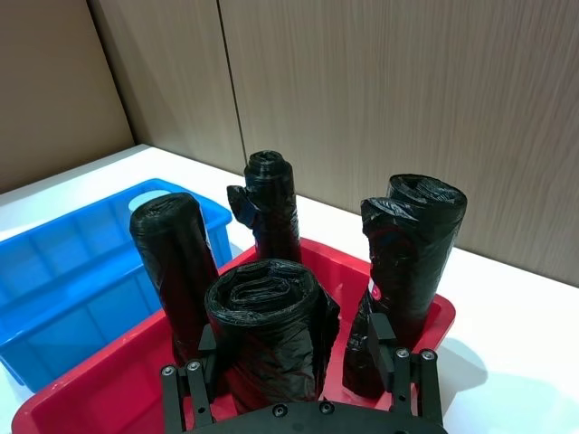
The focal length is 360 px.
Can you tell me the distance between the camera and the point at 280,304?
0.135 m

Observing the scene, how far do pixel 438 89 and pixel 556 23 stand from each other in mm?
98

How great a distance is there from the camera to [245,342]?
0.134 m

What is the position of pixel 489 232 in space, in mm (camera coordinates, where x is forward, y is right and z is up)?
(376, 215, -16)

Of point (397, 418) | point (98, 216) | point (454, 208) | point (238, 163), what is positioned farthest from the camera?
point (238, 163)

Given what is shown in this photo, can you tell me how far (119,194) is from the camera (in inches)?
17.88

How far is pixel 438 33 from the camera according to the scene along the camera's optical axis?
32.1cm

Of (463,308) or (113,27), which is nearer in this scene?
(463,308)

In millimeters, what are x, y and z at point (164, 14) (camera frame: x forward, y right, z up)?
(575, -201, 332)

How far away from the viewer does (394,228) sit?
0.199 m

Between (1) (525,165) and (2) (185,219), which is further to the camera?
(1) (525,165)

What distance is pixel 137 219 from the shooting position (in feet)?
0.676

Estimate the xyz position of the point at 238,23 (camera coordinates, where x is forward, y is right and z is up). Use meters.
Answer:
(0.481, -0.067, 0.263)

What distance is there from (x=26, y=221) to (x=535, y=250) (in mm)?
712

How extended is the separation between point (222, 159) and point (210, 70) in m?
0.157

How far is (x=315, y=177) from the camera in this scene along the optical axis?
513 millimetres

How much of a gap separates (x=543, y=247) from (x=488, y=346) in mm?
124

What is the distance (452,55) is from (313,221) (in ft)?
0.830

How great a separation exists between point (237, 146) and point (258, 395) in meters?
0.501

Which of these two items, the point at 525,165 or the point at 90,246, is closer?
the point at 525,165

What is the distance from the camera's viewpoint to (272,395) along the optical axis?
0.481 ft

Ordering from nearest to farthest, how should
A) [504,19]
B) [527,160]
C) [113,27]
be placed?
[504,19]
[527,160]
[113,27]

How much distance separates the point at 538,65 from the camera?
282mm
